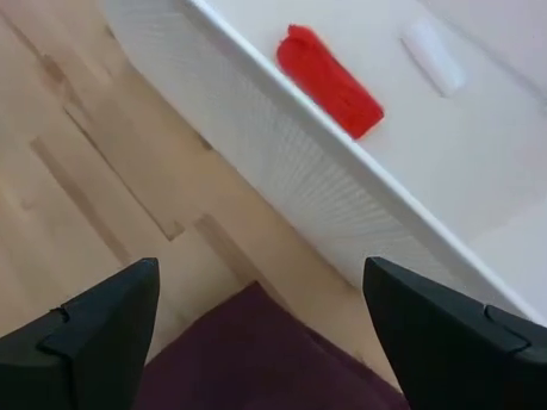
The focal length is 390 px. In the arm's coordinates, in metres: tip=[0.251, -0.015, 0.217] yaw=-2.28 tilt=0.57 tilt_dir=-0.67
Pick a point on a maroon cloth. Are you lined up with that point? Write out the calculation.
Maroon cloth: at (249, 374)
Where the gripper would land: (257, 291)
Error right in the picture ≈ -0.006 m
Error up in the picture ≈ -0.054 m
Picture right, in the arm's axes = (cos(yaw), sin(yaw)) = (cos(-2.28), sin(-2.28)) = (-0.651, -0.759)
Picture up, in the arm's axes = (-sin(yaw), cos(yaw)) = (0.759, -0.651)
Move = error right * picture right + error up * picture up = -0.006 * (-0.651, -0.759) + (-0.054) * (0.759, -0.651) = (-0.037, 0.040) m
Target = tip + move = (0.251, -0.015) + (-0.037, 0.040) = (0.214, 0.025) m
Length of the move = sqrt((-0.037)^2 + 0.040^2) = 0.054 m
Lined up (within 0.02 m)? 0.054 >= 0.02, so no
